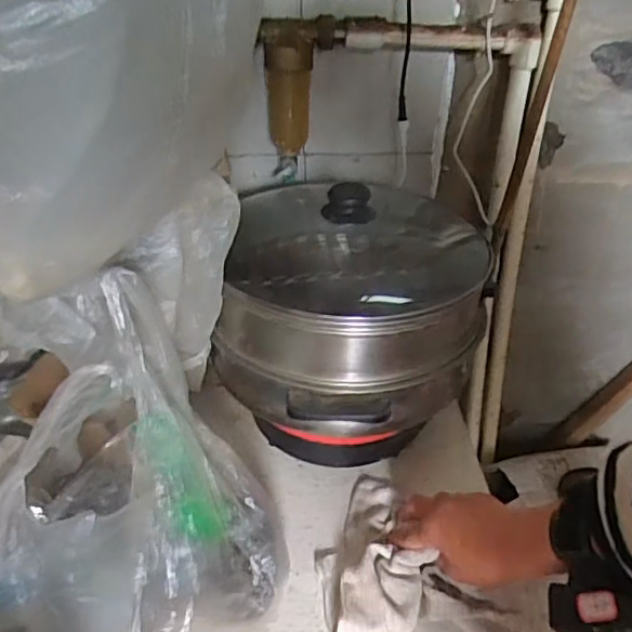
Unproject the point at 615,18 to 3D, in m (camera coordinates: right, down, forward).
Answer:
(0.365, -0.362, 0.750)

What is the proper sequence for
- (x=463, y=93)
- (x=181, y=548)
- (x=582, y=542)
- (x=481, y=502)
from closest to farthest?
(x=582, y=542) → (x=181, y=548) → (x=481, y=502) → (x=463, y=93)

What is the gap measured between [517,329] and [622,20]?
18.48 inches

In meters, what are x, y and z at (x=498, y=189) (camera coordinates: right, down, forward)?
(0.248, -0.171, 0.843)

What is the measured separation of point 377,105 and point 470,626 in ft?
2.017

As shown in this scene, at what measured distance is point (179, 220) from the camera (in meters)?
0.533

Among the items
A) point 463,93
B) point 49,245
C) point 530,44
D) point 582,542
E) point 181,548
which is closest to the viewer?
point 49,245

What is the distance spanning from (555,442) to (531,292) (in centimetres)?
36.5

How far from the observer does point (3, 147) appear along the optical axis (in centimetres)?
28.2

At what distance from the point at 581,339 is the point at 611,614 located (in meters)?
0.683

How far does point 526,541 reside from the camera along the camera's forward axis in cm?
49.5

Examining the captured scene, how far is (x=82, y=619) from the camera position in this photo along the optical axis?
477 mm

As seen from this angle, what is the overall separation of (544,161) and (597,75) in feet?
0.412

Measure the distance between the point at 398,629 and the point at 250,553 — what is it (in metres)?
0.147

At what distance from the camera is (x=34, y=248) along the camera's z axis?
346 mm

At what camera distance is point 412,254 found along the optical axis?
72.8 centimetres

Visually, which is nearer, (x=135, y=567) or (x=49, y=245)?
(x=49, y=245)

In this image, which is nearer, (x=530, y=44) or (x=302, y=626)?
(x=302, y=626)

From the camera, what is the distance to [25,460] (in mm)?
419

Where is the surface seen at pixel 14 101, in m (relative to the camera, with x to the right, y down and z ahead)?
(-0.122, -0.087, 0.263)

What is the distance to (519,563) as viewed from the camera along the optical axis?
1.609ft

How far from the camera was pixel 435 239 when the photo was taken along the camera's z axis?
28.19 inches

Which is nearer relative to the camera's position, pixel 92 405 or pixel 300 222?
pixel 92 405
